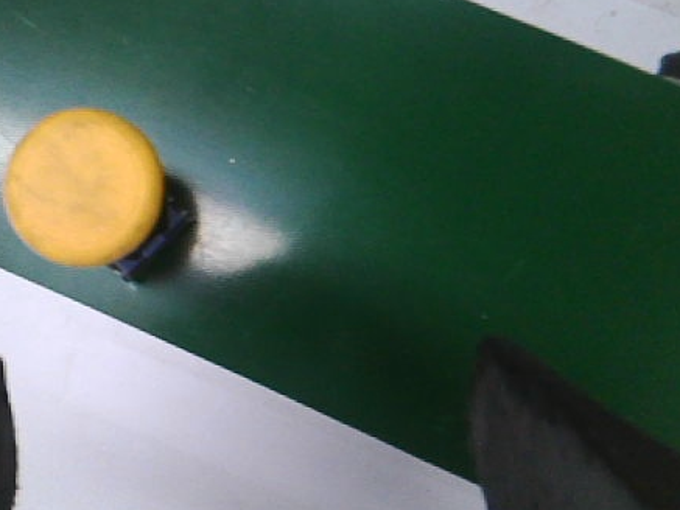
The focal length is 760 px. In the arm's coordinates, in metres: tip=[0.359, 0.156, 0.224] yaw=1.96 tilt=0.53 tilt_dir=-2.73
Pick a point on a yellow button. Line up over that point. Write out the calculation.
Yellow button: at (86, 173)
Where the gripper would land: (257, 366)
Gap right in the picture ≈ -0.037 m
Gap up in the picture ≈ 0.047 m
Picture right, in the arm's axes = (cos(yaw), sin(yaw)) = (cos(1.96), sin(1.96)) = (-0.379, 0.925)
Picture up, in the arm's axes = (-sin(yaw), cos(yaw)) = (-0.925, -0.379)
Move = gap right × picture right + gap up × picture up = -0.037 × (-0.379, 0.925) + 0.047 × (-0.925, -0.379) = (-0.029, -0.052) m
Target = tip + move = (0.359, 0.156) + (-0.029, -0.052) = (0.330, 0.104) m
Length of the move = √((-0.029)² + (-0.052)²) = 0.060 m
Lined up before moving (within 0.02 m)? 0.060 ≥ 0.02, so no
